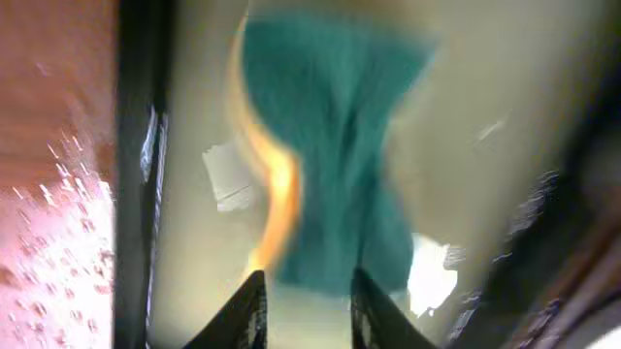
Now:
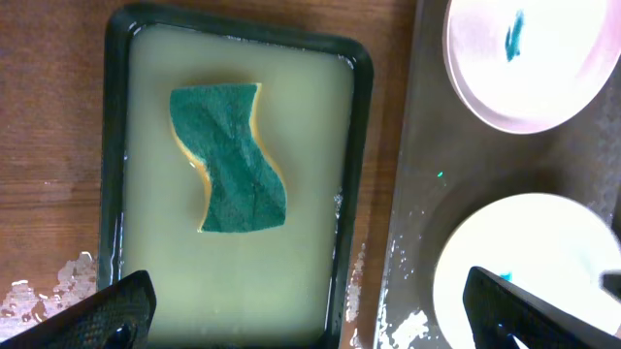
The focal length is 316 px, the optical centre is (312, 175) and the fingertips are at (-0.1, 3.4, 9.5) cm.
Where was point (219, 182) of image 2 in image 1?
[317, 219]
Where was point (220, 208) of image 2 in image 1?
[309, 260]
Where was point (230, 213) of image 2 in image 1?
[323, 268]
